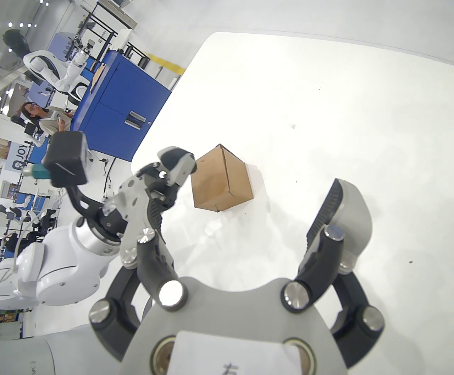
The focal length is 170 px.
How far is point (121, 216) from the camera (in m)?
0.214
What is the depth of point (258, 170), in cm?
33.0
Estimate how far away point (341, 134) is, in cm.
26.5
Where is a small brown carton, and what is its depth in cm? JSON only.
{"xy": [220, 181], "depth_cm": 28.6}
